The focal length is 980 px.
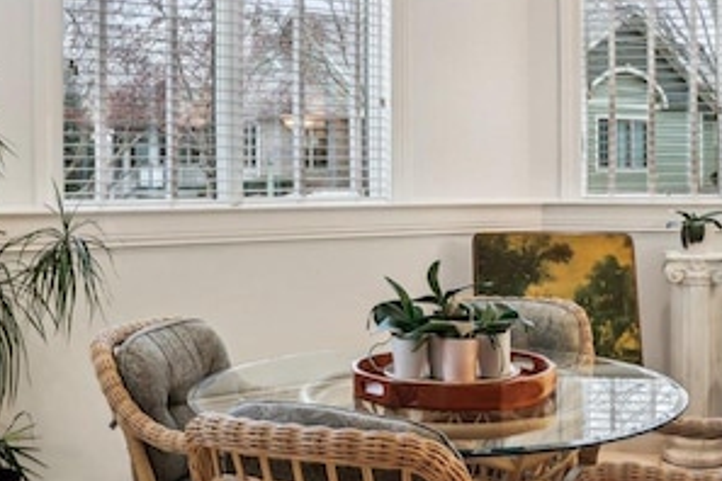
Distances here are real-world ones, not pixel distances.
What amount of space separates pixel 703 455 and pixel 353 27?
2482mm

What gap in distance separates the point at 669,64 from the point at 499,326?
2.66 metres

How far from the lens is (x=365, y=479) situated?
172cm

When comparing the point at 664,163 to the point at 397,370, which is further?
the point at 664,163

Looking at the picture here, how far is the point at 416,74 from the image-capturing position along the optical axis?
14.8 ft

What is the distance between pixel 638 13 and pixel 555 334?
7.03 ft

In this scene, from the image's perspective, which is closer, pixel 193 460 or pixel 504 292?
pixel 193 460

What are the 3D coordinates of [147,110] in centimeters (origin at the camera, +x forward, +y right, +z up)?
(397, -85, 52)

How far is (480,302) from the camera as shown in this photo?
122 inches

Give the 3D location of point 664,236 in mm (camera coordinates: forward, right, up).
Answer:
(4592, 1449, 17)

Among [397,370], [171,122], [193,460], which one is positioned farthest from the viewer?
[171,122]

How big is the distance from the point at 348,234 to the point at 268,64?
817 mm

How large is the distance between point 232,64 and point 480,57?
4.04 feet

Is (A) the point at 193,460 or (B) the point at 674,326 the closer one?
(A) the point at 193,460

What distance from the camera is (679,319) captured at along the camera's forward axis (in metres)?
4.39

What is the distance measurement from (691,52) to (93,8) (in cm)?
272

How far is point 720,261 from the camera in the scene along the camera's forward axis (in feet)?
14.2

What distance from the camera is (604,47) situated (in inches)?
184

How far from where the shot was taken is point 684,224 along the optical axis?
4.30 m

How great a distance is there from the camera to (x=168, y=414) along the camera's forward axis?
277 centimetres

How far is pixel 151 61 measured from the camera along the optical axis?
13.0 feet

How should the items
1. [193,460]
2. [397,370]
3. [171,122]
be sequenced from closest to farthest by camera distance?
[193,460] < [397,370] < [171,122]

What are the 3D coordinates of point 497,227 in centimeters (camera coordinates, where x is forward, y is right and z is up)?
(466, 65, 7)
